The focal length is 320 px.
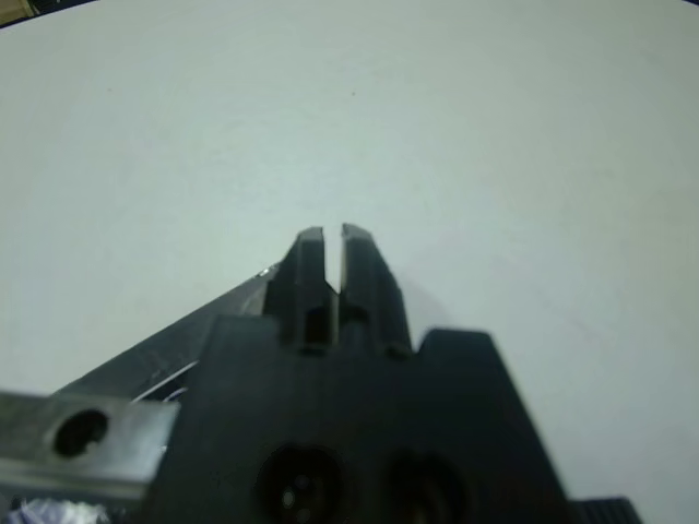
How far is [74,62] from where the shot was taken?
0.705 ft

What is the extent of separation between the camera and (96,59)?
0.22 metres

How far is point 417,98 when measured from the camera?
198mm

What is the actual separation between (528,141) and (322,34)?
0.548 ft

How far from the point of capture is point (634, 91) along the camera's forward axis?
213 millimetres

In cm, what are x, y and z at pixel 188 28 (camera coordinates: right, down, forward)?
(-11.0, -17.9, 24.2)

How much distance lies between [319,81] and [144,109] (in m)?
0.10

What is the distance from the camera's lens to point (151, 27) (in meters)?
0.24

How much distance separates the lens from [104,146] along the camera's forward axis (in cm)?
16.9

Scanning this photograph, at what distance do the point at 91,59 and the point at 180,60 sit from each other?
6.4 centimetres

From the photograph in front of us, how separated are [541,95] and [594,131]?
0.04 meters

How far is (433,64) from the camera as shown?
0.718 feet

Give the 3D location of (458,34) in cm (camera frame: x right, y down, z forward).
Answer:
(9.6, -17.6, 24.5)

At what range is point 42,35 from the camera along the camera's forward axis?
0.24m

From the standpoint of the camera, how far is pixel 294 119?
184mm

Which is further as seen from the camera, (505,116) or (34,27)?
(34,27)

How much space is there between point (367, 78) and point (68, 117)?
0.18 m

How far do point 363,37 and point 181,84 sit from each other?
13.5 cm

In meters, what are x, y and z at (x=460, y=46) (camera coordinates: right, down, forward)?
(0.093, -0.160, 0.234)
